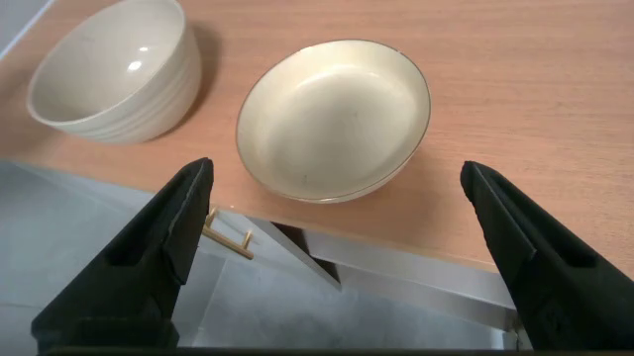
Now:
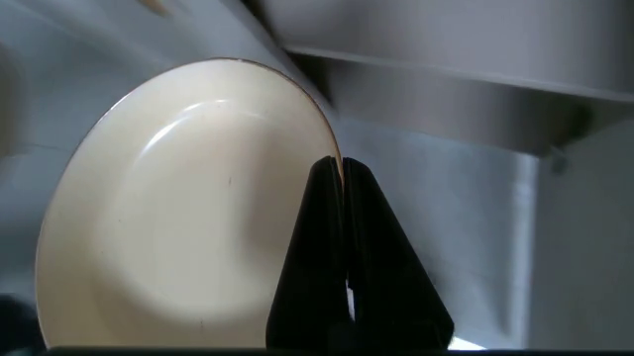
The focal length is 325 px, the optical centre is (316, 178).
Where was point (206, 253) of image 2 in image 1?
out of view
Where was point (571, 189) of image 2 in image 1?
out of view
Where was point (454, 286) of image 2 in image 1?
out of view
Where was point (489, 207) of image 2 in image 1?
out of view
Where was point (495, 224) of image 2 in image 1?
out of view
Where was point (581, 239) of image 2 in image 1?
out of view
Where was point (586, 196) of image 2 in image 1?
out of view
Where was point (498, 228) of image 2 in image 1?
out of view
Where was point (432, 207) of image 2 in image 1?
out of view
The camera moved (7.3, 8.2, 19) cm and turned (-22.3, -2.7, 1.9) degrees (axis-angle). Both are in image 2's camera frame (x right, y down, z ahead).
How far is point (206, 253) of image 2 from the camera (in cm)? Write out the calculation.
Match in image 1: out of view, so can't triangulate
Estimated depth ≈ 16.4 cm
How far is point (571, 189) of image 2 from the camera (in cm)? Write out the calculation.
Match in image 1: out of view, so can't triangulate
Estimated depth ≈ 42.3 cm
